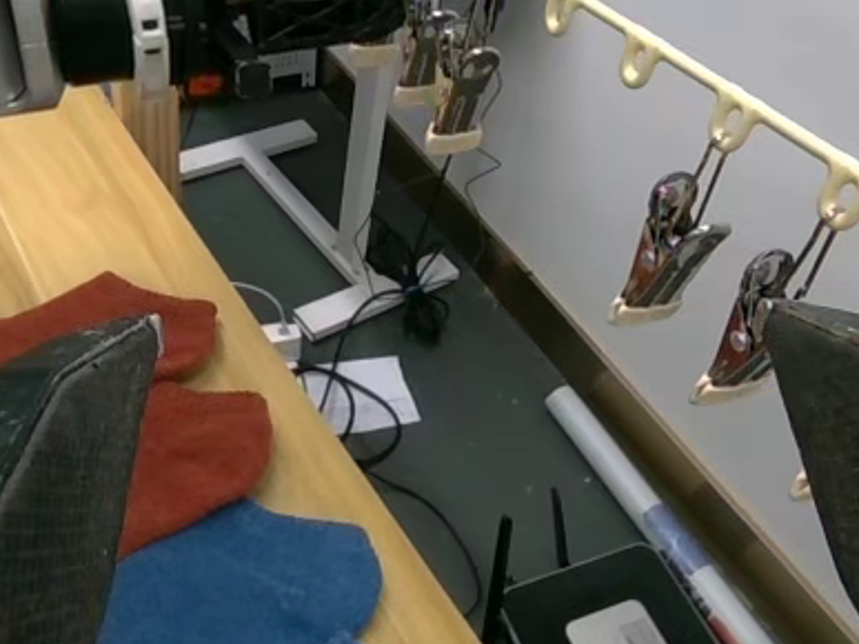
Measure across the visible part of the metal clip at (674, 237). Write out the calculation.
Actual span ≈ 2.6 cm
Edge pixels: (644, 228), (711, 250)
Span in pixels = √((711 - 644)² + (250 - 228)²) = 71 px
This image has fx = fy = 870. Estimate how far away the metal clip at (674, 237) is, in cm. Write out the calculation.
Distance from the camera = focal length · actual span / span in pixels = 870 · 2.6 / 71 = 31.9 cm
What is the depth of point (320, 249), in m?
1.462
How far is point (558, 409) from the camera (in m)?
1.268
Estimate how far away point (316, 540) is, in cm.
41.2
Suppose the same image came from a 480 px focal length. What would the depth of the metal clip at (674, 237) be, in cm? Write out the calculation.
Distance from the camera = focal length · actual span / span in pixels = 480 · 2.6 / 71 = 17.6 cm
